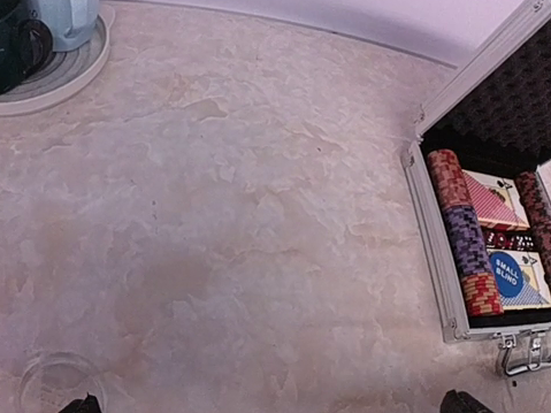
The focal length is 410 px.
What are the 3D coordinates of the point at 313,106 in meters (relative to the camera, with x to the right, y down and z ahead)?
(0.042, -0.110, 0.436)

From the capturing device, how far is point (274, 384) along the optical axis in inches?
10.57

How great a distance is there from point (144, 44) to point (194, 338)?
33.1 centimetres

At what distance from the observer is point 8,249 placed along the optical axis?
0.263 metres

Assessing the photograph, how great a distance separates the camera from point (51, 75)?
0.350 m

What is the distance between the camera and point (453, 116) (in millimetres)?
392

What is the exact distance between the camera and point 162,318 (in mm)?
273

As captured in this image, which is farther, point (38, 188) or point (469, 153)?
point (469, 153)

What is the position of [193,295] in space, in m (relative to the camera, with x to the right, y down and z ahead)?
(-0.060, 0.065, 0.289)

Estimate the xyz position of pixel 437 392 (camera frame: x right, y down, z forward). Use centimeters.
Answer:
(13.6, 15.4, 29.6)

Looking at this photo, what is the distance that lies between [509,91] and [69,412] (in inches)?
16.24

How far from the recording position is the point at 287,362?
0.917 feet

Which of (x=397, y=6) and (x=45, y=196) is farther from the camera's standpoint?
(x=397, y=6)

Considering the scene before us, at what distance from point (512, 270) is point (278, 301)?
23.9 cm

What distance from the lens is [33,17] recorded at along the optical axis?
1.026ft

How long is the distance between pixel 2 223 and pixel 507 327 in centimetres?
43.5

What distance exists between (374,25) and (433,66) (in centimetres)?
11.0

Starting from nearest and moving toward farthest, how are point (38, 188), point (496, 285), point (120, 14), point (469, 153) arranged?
point (38, 188)
point (496, 285)
point (469, 153)
point (120, 14)

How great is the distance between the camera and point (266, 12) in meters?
0.534

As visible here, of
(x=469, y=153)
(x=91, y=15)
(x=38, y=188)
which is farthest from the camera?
(x=469, y=153)

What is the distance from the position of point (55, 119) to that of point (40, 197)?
88 mm

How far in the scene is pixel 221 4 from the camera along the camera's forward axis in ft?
1.696

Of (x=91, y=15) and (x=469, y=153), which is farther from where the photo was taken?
(x=469, y=153)
